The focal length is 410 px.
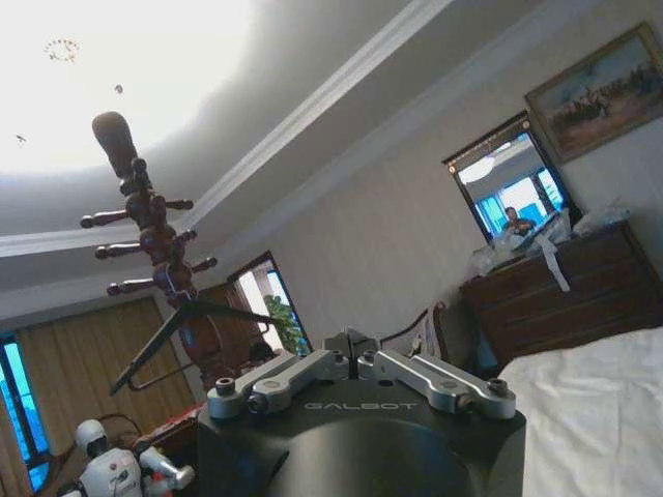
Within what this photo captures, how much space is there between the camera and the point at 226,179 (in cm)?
376.0

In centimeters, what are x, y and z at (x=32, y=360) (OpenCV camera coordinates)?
(-301.9, 112.1, 413.0)

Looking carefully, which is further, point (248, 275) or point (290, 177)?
point (248, 275)

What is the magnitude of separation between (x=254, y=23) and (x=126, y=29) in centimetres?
63.1

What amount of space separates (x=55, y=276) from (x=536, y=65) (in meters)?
4.51

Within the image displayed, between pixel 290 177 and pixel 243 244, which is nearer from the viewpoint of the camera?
pixel 290 177

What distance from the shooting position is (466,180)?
3.46m

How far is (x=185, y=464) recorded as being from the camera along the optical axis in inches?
112.61

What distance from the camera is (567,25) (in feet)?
9.56

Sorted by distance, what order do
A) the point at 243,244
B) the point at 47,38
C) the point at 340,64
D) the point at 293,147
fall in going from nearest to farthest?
1. the point at 47,38
2. the point at 340,64
3. the point at 293,147
4. the point at 243,244

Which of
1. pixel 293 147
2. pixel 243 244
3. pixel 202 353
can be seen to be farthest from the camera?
pixel 243 244

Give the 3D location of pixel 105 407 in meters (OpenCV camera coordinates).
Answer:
(-2.406, 1.694, 4.377)

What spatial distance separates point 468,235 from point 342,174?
1.43 meters

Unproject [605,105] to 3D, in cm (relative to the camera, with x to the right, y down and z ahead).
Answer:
(198.5, -104.7, 285.2)

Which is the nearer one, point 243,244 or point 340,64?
point 340,64

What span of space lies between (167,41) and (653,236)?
330.0 centimetres

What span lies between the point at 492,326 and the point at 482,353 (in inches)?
25.66

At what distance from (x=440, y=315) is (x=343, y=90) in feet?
5.93

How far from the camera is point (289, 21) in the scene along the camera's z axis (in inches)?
86.29

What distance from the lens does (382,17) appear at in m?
2.50

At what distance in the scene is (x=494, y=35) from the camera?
3.10m

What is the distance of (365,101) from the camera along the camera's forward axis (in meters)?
3.23

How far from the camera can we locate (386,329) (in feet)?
13.76
